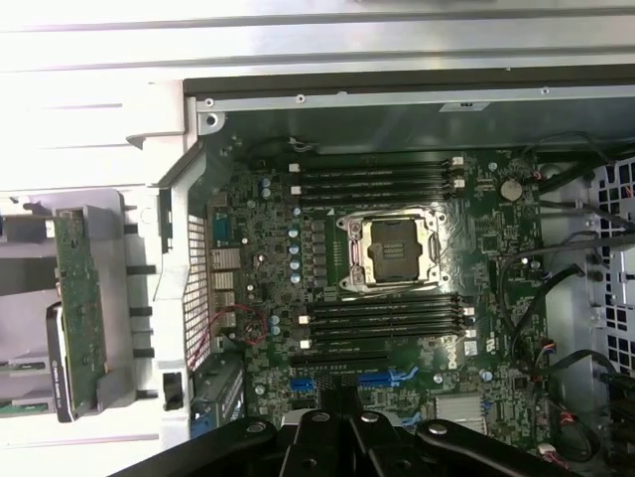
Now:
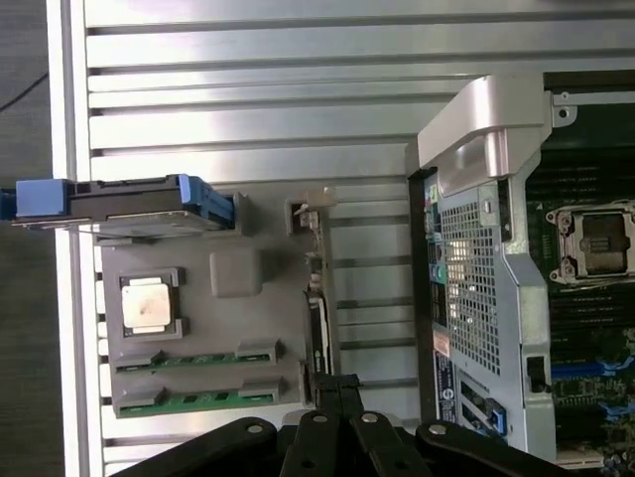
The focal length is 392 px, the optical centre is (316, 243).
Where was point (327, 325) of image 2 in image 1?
[65, 334]
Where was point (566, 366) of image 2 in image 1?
[357, 376]
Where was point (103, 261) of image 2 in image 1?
out of view
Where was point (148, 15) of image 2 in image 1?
out of view
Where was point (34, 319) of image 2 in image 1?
out of view
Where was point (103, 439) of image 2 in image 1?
out of view
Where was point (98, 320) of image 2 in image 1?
out of view
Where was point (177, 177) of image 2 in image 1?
out of view
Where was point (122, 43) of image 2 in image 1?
out of view
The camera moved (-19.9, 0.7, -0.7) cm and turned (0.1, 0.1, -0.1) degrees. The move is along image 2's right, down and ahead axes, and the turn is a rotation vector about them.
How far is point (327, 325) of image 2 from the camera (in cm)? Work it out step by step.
Same point in image 1: (65, 334)
Lens distortion: small
Without the rotation = (65, 334) rotated by (-0.1, -0.1, 0.1) degrees = (64, 334)
Disparity in x = 64 - 327 = -263 px
Pixels from centre = 64 - 316 = -252 px
Depth = (focal length * move right - pixels from centre * move ahead) / disparity = (392 * (-19.9) - (-252) * (-0.7)) / (-263) = (-7800.8 - 176.4) / (-263) = -7977.2 / (-263) = 30.3 cm
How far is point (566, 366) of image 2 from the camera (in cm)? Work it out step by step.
Same point in image 1: (357, 376)
Lens distortion: small
Without the rotation = (357, 376) rotated by (-0.1, -0.1, 0.1) degrees = (356, 377)
Disparity in x = 356 - 566 = -210 px
Pixels from centre = 356 - 316 = 40 px
Depth = (focal length * move right - pixels from centre * move ahead) / disparity = (392 * (-19.9) - 40 * (-0.7)) / (-210) = (-7800.8 - (-28)) / (-210) = -7772.8 / (-210) = 37.0 cm
